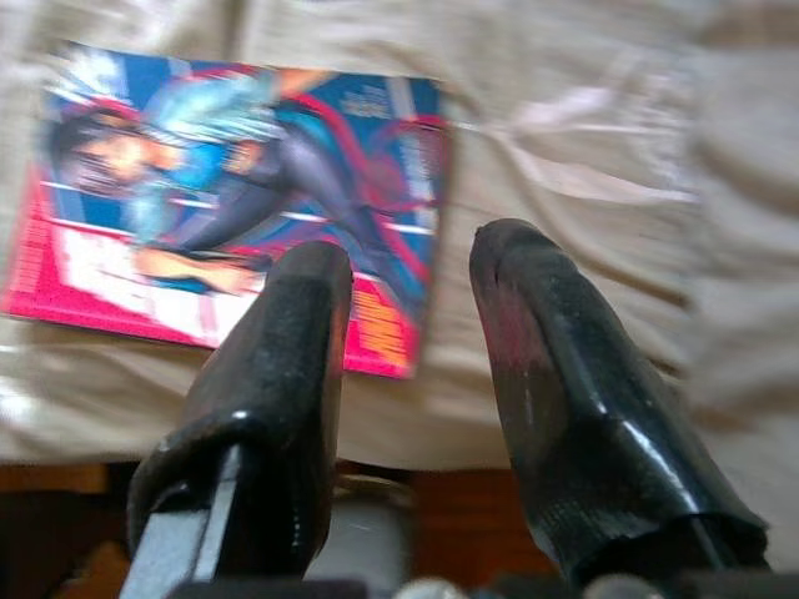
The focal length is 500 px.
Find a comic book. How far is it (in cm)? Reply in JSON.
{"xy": [181, 174], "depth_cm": 25.9}
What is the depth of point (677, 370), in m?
0.239
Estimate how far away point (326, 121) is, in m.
0.258
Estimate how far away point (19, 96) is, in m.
0.272
